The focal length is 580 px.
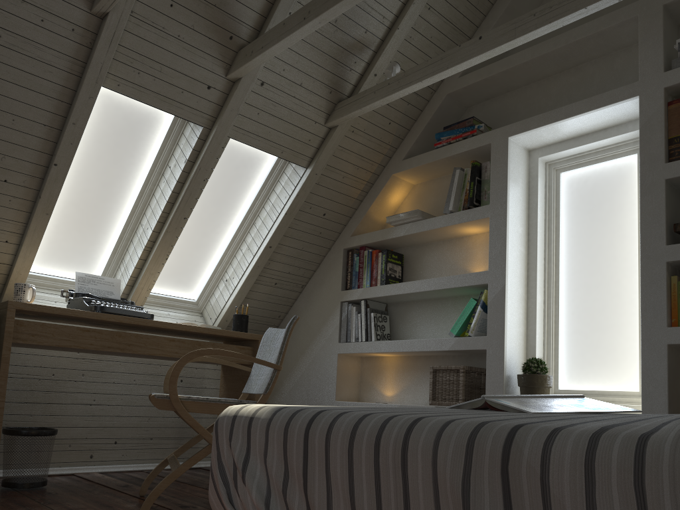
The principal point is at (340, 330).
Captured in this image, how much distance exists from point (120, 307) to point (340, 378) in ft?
4.38

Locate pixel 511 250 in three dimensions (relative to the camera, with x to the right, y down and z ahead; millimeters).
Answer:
(828, -390, 2816)

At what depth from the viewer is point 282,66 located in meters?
2.72

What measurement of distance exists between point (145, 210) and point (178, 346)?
2.46ft

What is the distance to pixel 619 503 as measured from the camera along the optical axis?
1.71 feet

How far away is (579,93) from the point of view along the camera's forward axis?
2822mm

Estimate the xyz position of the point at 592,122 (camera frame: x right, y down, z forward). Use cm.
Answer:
(115, -95, 266)

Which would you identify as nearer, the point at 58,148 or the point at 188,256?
the point at 58,148

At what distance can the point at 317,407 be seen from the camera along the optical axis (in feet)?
3.17

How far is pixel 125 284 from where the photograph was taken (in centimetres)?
318

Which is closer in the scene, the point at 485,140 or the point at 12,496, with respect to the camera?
the point at 12,496

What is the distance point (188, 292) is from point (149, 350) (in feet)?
3.01

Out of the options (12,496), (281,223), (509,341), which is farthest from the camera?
(281,223)

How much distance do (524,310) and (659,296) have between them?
69cm

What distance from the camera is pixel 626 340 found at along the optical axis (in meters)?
2.68

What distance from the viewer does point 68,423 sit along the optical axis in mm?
3107

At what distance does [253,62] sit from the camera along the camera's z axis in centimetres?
250

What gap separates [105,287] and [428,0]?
217cm

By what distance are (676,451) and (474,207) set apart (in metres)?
2.60

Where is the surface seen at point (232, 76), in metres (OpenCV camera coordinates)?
(-0.48, -1.14, 2.61)

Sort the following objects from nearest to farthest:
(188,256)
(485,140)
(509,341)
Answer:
(509,341)
(485,140)
(188,256)

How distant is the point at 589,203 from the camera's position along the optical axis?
114 inches

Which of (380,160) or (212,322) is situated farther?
(212,322)
